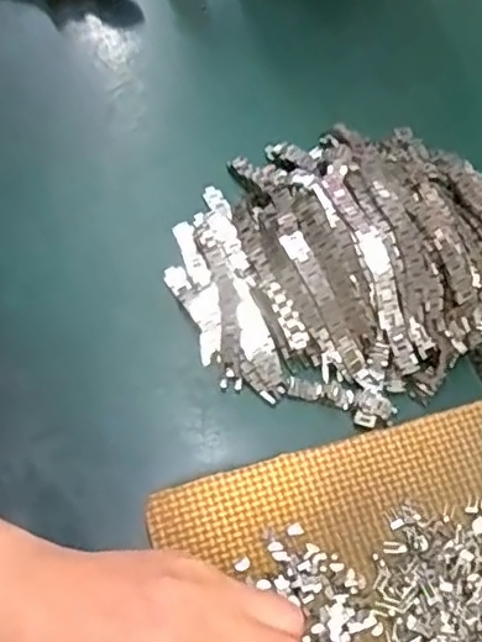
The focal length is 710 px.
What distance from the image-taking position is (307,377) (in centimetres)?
37.6

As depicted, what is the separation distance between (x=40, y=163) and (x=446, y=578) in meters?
0.331

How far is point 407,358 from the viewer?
36.6cm

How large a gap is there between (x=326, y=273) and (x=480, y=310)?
0.273ft

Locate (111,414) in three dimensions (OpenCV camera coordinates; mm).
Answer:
(-65, 49, 367)

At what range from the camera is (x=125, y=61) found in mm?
481

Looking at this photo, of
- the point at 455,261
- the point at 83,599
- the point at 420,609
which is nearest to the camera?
the point at 83,599

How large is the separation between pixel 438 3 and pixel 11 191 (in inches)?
12.37

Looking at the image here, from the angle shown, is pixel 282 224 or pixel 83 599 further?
pixel 282 224

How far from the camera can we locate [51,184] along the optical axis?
44.2 centimetres

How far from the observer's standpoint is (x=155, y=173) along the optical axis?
1.483 ft

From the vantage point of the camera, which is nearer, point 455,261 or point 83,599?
point 83,599

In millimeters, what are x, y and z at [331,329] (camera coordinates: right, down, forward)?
(48, 6, 365)

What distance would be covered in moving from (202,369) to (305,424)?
0.200 feet

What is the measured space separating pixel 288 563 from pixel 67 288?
0.196 meters

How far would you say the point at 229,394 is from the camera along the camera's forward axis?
36.9 cm

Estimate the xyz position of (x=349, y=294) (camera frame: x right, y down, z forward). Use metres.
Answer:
(0.056, -0.012, 0.363)

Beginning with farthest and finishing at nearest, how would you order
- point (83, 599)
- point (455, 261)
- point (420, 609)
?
point (455, 261)
point (420, 609)
point (83, 599)

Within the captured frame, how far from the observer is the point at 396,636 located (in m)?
0.302

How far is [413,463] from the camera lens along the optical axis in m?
0.344

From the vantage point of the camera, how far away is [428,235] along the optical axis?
36.0cm

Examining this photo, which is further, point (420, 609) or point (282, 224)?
point (282, 224)

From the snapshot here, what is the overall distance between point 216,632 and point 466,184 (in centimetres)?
26.3
